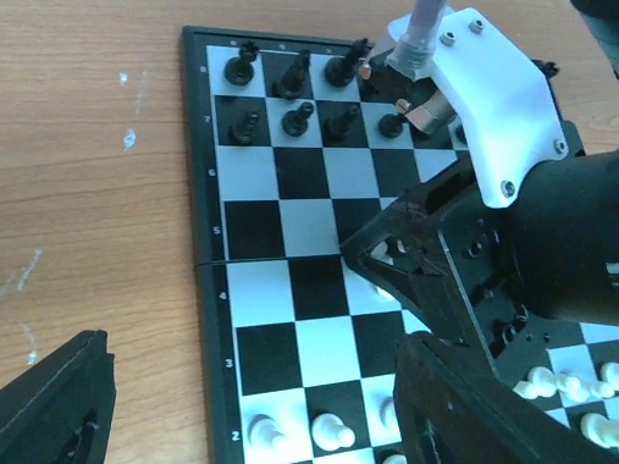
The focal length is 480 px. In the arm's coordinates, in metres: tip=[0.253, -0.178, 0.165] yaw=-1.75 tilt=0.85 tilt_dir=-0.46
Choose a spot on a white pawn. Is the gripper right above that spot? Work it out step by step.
White pawn: pixel (332, 436)
Going straight down, the gripper lands at: (160, 368)
Gap right in the image ≈ 0.079 m
Gap up in the image ≈ -0.029 m
Image right, in the arm's axes = (cos(yaw), sin(yaw)) = (cos(-1.75), sin(-1.75)) = (-0.178, -0.984)
Image up, in the arm's axes = (-sin(yaw), cos(yaw)) = (0.984, -0.178)
Move = gap right × image right + gap up × image up = 0.079 × (-0.178, -0.984) + (-0.029) × (0.984, -0.178) = (-0.043, -0.073) m
Target = tip + move = (0.253, -0.178) + (-0.043, -0.073) = (0.210, -0.251) m
Distance to move = √((-0.043)² + (-0.073)²) = 0.085 m
Lined up (within 0.02 m)? 0.085 ≥ 0.02, so no
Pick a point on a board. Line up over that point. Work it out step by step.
Board: pixel (299, 336)
Going straight down, the gripper lands at: (160, 368)
Gap right in the image ≈ 0.066 m
Gap up in the image ≈ 0.015 m
Image right, in the arm's axes = (cos(yaw), sin(yaw)) = (cos(-1.75), sin(-1.75)) = (-0.178, -0.984)
Image up, in the arm's axes = (-sin(yaw), cos(yaw)) = (0.984, -0.178)
Move = gap right × image right + gap up × image up = 0.066 × (-0.178, -0.984) + 0.015 × (0.984, -0.178) = (0.003, -0.068) m
Target = tip + move = (0.253, -0.178) + (0.003, -0.068) = (0.256, -0.246) m
Distance to move = √(0.003² + (-0.068)²) = 0.068 m
Lined up before moving (within 0.02 m)? 0.068 ≥ 0.02, so no
